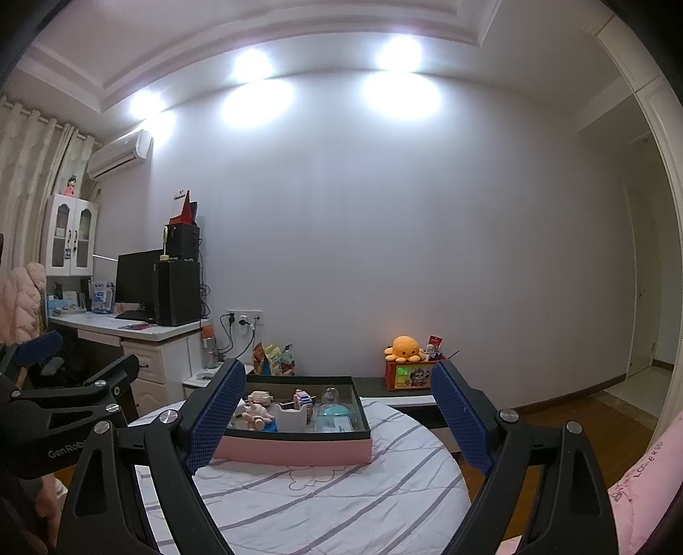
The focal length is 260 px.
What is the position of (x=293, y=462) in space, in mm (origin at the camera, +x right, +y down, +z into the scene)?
(-61, 241, 314)

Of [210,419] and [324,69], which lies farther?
[324,69]

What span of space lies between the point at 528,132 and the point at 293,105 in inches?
71.52

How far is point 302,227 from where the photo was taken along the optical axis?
1.497 meters

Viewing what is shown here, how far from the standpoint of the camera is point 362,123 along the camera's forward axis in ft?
4.775

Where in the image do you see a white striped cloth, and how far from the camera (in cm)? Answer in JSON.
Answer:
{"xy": [342, 483], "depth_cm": 27.6}

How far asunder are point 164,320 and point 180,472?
1.489 metres

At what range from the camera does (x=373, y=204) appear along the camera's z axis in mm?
1468

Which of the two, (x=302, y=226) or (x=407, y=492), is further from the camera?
(x=302, y=226)

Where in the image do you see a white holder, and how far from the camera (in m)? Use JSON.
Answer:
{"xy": [291, 416], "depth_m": 0.387}

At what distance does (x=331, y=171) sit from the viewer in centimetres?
147.7

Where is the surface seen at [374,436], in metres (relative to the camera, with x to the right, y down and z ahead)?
(0.064, 0.241, 0.391)

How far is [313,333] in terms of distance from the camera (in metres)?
1.511

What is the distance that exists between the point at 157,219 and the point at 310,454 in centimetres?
195.8

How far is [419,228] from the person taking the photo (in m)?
1.456

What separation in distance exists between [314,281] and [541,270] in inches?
60.55

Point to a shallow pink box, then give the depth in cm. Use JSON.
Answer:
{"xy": [295, 451], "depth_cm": 31.4}

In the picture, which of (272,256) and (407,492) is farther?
(272,256)

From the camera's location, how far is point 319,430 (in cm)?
36.5

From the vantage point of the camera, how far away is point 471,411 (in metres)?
0.077
